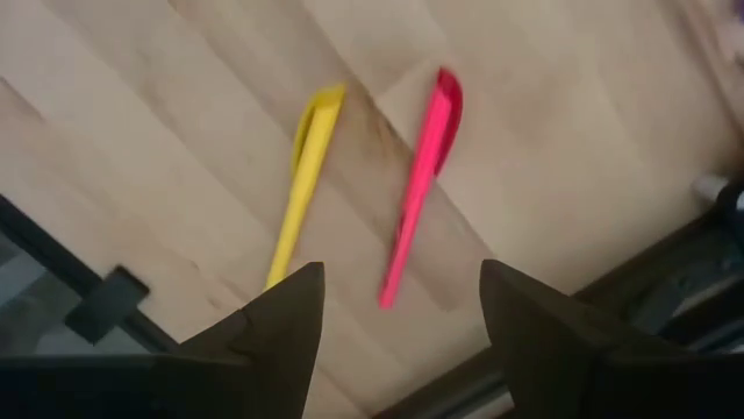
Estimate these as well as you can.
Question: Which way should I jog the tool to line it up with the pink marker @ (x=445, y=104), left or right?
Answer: Right.

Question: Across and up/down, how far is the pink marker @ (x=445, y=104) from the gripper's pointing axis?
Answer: Right: 2.7 centimeters, up: 4.1 centimeters.

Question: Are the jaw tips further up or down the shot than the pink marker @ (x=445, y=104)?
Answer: Down.

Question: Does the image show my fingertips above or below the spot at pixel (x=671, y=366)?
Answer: Above.

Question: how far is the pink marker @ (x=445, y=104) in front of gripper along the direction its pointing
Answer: 9.3 centimeters.

